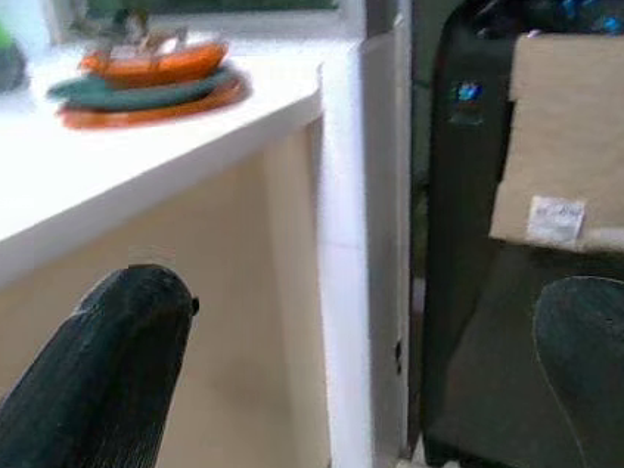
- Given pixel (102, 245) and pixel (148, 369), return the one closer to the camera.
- pixel (148, 369)
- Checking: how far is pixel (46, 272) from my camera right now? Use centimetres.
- 44.5 cm
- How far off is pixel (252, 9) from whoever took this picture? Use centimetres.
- 84.1 cm
